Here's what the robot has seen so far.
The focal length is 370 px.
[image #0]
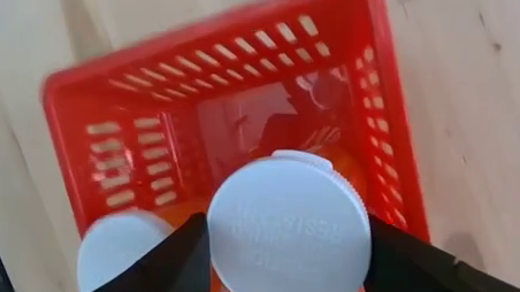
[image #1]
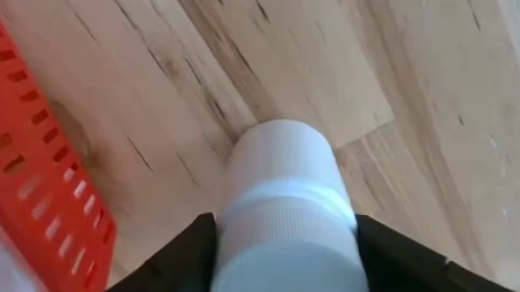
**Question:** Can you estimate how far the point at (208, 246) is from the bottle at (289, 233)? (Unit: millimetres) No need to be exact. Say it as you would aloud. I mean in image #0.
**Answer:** twenty millimetres

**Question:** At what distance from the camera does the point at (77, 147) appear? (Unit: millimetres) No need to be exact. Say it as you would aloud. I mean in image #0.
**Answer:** one hundred thirty-two millimetres

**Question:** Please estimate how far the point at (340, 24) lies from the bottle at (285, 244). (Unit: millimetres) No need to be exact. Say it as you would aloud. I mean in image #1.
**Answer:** eighty-two millimetres

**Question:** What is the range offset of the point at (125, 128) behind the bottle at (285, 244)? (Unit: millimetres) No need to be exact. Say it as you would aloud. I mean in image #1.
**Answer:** sixty-three millimetres

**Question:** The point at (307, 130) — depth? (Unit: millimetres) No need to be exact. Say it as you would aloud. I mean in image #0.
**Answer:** one hundred fifty-five millimetres

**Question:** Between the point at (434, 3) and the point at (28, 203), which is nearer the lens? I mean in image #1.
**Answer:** the point at (28, 203)

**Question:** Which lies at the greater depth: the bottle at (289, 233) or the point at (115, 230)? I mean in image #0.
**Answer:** the point at (115, 230)

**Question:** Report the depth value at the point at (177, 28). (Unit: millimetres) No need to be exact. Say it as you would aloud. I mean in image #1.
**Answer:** one hundred twenty-seven millimetres

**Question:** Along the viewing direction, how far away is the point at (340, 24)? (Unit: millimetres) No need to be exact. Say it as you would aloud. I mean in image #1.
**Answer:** one hundred twenty-seven millimetres

